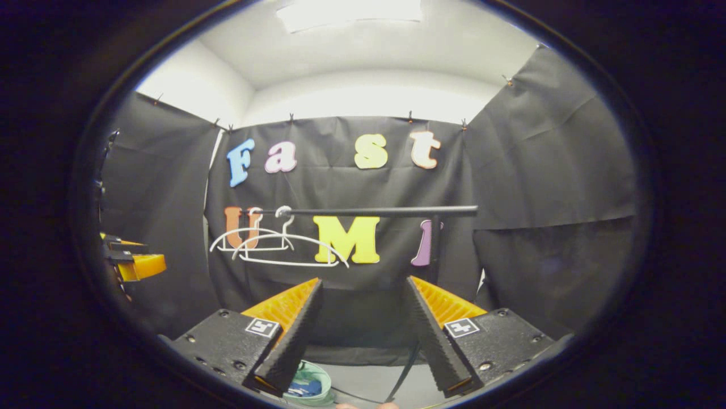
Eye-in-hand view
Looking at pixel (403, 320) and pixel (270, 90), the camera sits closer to pixel (403, 320).
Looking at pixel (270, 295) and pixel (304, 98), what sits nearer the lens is pixel (270, 295).
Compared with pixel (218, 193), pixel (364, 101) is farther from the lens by 41.9cm.
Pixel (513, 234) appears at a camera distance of 61.8cm.
